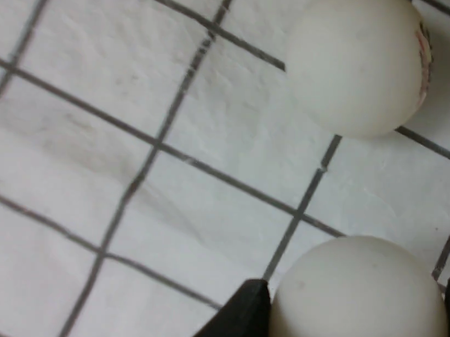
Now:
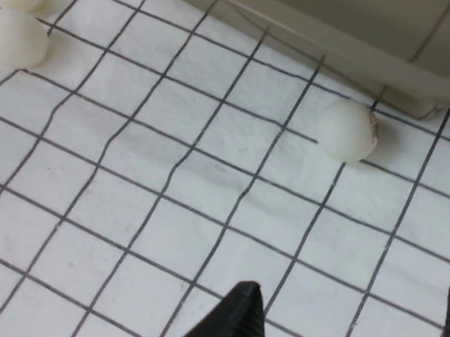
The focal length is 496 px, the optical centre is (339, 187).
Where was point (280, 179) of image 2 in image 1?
[211, 154]
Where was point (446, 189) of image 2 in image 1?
out of view
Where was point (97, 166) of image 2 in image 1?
out of view
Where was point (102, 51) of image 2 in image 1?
out of view
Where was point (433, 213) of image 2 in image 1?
out of view
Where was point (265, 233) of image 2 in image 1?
[183, 267]
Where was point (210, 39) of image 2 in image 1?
out of view
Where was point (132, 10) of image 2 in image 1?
out of view
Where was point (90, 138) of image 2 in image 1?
out of view
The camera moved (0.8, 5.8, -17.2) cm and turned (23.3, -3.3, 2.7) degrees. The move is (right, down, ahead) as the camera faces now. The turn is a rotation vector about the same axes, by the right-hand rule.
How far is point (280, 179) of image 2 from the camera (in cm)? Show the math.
In image 1: (211, 154)
Lens distortion: small
With the camera's turn undone = (211, 154) rotated by (-23.3, 3.3, -2.7) degrees = (238, 367)
Disparity in y = 367 - 179 = 188 px
Pixels from centre = 367 - 187 = 180 px
Depth = (focal length * move down - pixels from centre * move ahead) / disparity = (496 * 5.8 - 180 * (-17.2)) / 188 = (2876.8 - (-3096)) / 188 = 5972.8 / 188 = 31.8 cm
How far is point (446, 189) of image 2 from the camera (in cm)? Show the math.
In image 1: out of view, so can't triangulate
Depth by eye ≈ 31.5 cm
